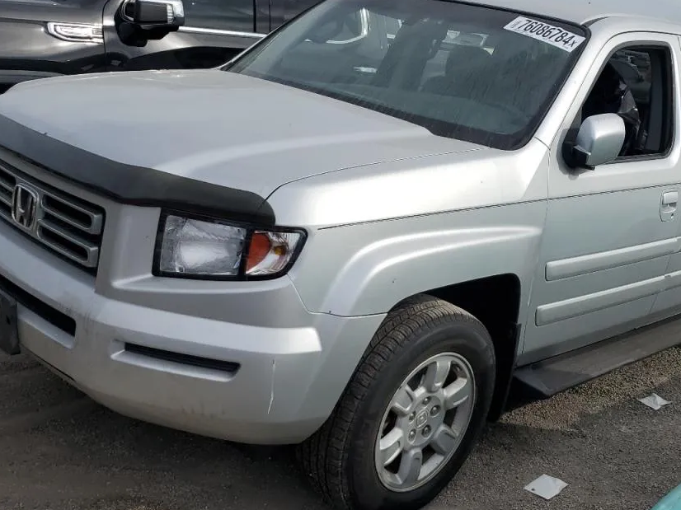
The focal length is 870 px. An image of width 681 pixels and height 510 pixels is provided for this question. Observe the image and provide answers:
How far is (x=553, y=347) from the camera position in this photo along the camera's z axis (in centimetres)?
346

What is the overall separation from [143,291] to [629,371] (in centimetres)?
319

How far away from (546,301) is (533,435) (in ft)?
2.74

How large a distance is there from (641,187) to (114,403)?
2230mm

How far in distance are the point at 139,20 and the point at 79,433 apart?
8.52 ft

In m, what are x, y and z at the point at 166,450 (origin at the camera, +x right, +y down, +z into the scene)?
(-0.65, 0.73, 3.28)

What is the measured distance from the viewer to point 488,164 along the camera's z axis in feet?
9.50

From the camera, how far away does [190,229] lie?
2444 millimetres

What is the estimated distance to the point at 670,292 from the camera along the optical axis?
13.2ft

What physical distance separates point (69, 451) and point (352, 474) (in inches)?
43.5

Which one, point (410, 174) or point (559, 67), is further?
point (559, 67)

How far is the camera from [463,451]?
3154 millimetres

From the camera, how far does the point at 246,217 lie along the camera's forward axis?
2.36 metres

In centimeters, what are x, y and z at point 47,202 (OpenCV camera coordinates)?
(-91, -16, 274)

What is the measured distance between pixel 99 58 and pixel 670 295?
3.49m

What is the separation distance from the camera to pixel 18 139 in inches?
111

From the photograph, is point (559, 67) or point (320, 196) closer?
point (320, 196)

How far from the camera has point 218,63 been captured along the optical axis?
5.68m

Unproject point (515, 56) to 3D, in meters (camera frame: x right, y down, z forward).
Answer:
(0.69, -0.79, 3.39)

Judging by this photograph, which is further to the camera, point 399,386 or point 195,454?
point 195,454

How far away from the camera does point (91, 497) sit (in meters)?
2.93
